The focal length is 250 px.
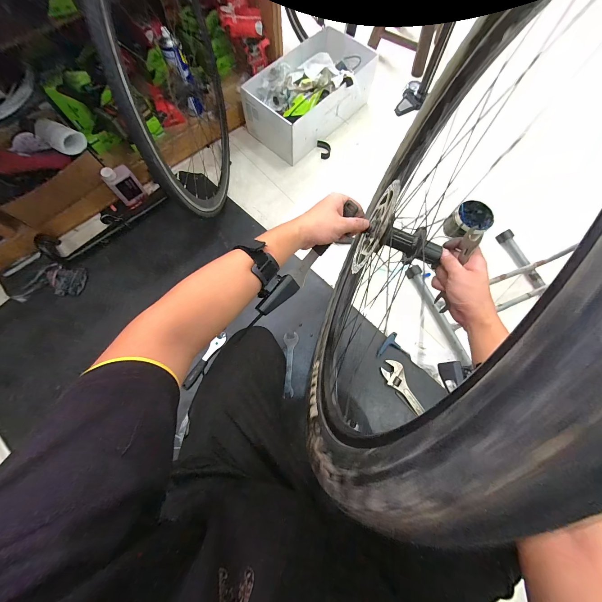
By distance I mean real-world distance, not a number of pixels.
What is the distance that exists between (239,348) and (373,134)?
43.02 inches

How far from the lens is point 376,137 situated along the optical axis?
1118mm

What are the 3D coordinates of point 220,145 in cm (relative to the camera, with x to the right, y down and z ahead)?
(-32.5, -62.7, 102.7)

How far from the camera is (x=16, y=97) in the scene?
87.0 centimetres

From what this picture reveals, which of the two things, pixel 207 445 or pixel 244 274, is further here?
pixel 207 445

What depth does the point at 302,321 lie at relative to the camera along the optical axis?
2.826 ft

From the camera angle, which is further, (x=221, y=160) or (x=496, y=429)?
(x=221, y=160)

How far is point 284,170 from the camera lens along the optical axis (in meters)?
1.046

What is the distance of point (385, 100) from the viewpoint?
120.5 cm

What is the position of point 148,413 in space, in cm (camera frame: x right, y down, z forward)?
(-11.3, 8.4, 18.9)

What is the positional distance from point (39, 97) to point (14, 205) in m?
0.508

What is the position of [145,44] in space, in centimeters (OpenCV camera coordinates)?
(-57.1, -94.1, 93.3)

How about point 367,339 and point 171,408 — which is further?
point 367,339

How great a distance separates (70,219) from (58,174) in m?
0.160

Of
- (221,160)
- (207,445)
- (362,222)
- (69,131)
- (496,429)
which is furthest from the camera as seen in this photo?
(221,160)

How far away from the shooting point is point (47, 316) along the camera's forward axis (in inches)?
32.72

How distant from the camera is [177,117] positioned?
1030 mm

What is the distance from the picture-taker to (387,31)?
127.7 cm

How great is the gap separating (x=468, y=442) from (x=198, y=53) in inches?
55.97

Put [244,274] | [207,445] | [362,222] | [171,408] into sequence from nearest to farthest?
[171,408], [244,274], [362,222], [207,445]

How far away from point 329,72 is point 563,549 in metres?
1.377

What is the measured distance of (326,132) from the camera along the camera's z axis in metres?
1.086

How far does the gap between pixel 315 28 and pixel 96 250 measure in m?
1.431
